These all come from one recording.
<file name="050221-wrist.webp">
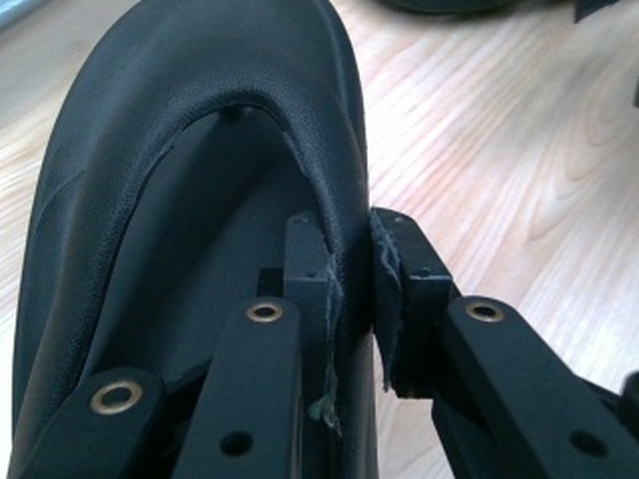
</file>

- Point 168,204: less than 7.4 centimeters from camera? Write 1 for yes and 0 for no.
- 0
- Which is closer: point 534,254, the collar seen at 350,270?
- the collar seen at 350,270
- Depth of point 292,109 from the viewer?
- 9.3 centimeters
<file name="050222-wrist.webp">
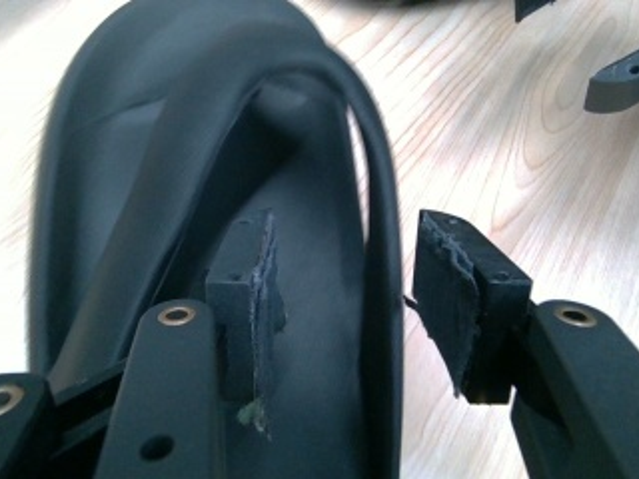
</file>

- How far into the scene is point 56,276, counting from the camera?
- 13.8 centimeters
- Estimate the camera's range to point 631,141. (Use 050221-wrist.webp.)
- 25.0 centimeters
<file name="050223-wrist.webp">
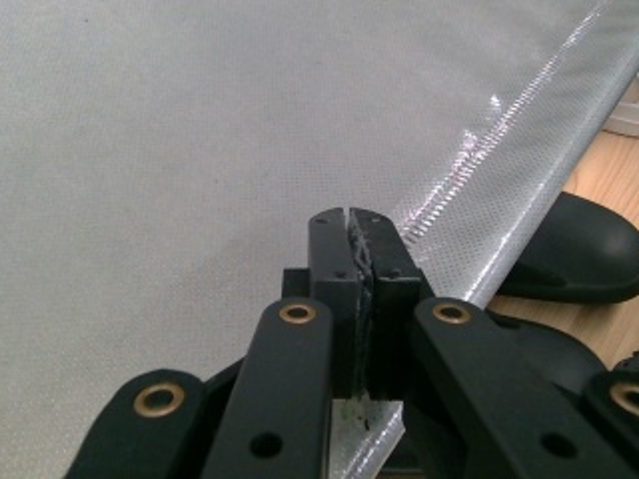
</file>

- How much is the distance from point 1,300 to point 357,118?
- 13.5 centimeters
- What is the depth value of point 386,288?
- 8.0 centimeters
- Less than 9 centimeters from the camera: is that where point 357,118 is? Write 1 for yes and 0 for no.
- 0
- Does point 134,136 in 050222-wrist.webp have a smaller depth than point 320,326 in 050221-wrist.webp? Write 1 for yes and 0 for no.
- 0
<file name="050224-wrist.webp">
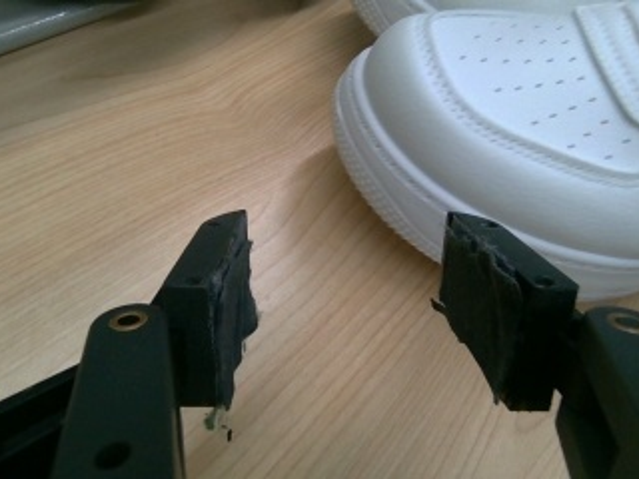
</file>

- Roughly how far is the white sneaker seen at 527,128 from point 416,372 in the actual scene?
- 9.2 centimeters
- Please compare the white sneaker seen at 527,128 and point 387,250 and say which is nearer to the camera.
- the white sneaker seen at 527,128
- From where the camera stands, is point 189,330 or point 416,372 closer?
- point 189,330
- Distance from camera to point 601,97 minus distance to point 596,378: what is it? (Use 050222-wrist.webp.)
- 9.7 centimeters
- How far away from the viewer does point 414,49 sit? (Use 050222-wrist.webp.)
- 23.2 centimeters
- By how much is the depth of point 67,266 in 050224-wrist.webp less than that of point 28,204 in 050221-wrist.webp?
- 2.8 centimeters
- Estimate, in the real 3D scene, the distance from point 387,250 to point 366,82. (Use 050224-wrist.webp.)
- 6.9 centimeters
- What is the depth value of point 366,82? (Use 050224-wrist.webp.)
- 15.0 centimeters
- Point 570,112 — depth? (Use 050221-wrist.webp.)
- 24.8 centimeters
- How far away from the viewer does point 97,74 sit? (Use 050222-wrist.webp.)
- 17.2 centimeters
